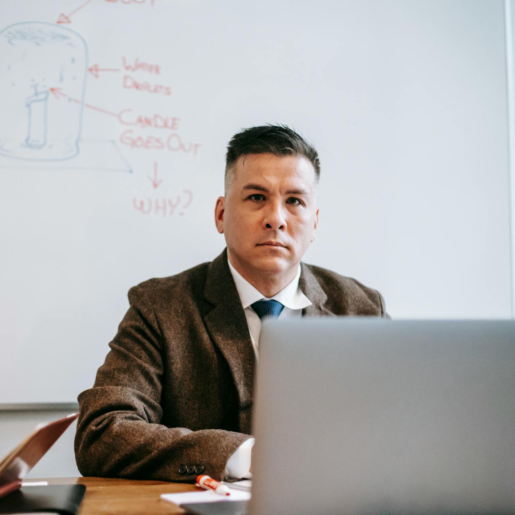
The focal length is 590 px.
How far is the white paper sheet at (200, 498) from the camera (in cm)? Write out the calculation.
Opposite edges: (164, 500), (250, 493)
True size parallel to the image plane ≈ 12.1 cm
Apparent size = √((250 - 164)² + (500 - 493)²) = 86 px
Depth = focal length × true size / apparent size = 590 × 12.1 / 86 = 83.0 cm
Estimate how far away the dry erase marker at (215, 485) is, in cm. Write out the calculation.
Opposite edges: (196, 478), (230, 491)
True size parallel to the image plane ≈ 5.6 cm
Apparent size = √((230 - 196)² + (491 - 478)²) = 36 px
Depth = focal length × true size / apparent size = 590 × 5.6 / 36 = 91.8 cm
